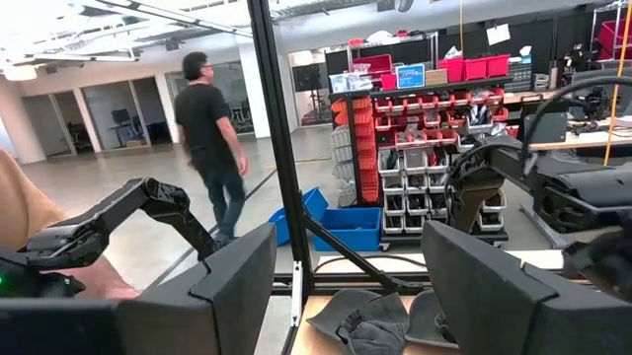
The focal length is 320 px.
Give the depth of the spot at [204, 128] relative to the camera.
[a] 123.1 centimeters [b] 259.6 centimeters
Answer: b
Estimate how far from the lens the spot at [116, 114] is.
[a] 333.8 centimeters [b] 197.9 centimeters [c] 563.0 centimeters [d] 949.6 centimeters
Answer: c
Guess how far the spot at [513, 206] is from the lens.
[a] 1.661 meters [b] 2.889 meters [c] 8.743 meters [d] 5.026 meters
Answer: b
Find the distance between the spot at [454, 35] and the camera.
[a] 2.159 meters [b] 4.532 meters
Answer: b
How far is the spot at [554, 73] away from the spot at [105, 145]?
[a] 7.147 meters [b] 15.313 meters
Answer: a
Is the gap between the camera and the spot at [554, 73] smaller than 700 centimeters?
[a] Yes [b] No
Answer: a
